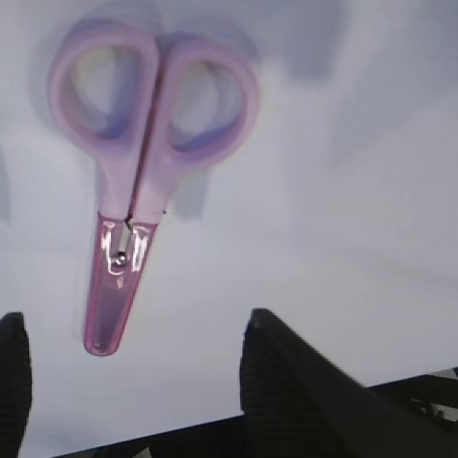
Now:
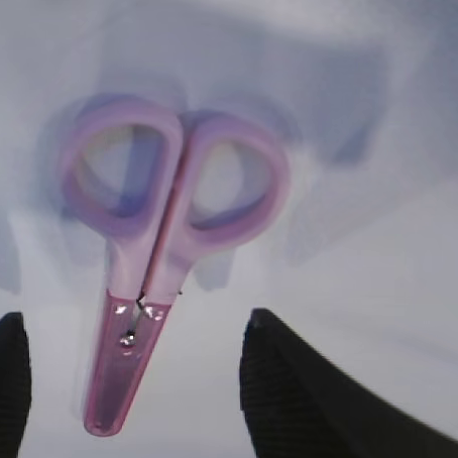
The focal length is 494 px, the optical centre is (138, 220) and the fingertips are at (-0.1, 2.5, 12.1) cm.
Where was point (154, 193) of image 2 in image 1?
[135, 114]
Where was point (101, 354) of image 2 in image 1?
[95, 274]
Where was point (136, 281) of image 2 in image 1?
[124, 202]
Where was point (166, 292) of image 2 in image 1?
[151, 210]
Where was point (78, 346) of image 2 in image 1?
[74, 269]
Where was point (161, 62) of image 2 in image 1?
out of view
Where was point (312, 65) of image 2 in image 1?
out of view
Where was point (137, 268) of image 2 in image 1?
[124, 189]
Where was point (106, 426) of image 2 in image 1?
[104, 346]
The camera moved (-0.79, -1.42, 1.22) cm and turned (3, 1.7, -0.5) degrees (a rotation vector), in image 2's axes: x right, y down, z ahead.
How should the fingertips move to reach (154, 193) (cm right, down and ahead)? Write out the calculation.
Same point in image 1: (135, 114)
Lens distortion: small
Without the rotation = (135, 114) rotated by (-3, -1.7, 0.5) degrees = (121, 141)
Parallax in y = 141 - 193 = -52 px
Pixels from centre = 141 - 220 = -79 px
Depth = (focal length * move down - pixels from centre * move ahead) / parallax = (494 * (-1.42) - (-79) * 1.22) / (-52) = (-701.48 - (-96.38)) / (-52) = -605.1 / (-52) = 11.6 cm
Right of the camera = (x - centre x) * depth / focal length = (154 - 138) * 11.6 / 494 = 0.4 cm
Down from the camera = (y - centre y) * depth / focal length = (193 - 220) * 11.6 / 494 = -0.6 cm
From the fingertips = (right, down, depth) - fingertips = (0.4, -0.6, 11.6) - (-0.1, 2.5, 12.1) = (0.5, -3.1, -0.5) cm
Would closing now pinch that exact spot? no
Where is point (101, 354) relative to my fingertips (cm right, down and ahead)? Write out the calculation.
Same point in image 1: (95, 274)
Lens distortion: small
Without the rotation = (95, 274) rotated by (-3, -1.7, 0.5) degrees = (79, 300)
Parallax in y = 300 - 354 = -54 px
Pixels from centre = 300 - 220 = 80 px
Depth = (focal length * move down - pixels from centre * move ahead) / parallax = (494 * (-1.42) - 80 * 1.22) / (-54) = (-701.48 - 97.6) / (-54) = -799.08 / (-54) = 14.8 cm
Right of the camera = (x - centre x) * depth / focal length = (101 - 138) * 14.8 / 494 = -1.1 cm
Down from the camera = (y - centre y) * depth / focal length = (354 - 220) * 14.8 / 494 = 4.0 cm
From the fingertips = (right, down, depth) - fingertips = (-1.1, 4.0, 14.8) - (-0.1, 2.5, 12.1) = (-1.0, 1.5, 2.7) cm
Would closing now pinch that exact spot? no
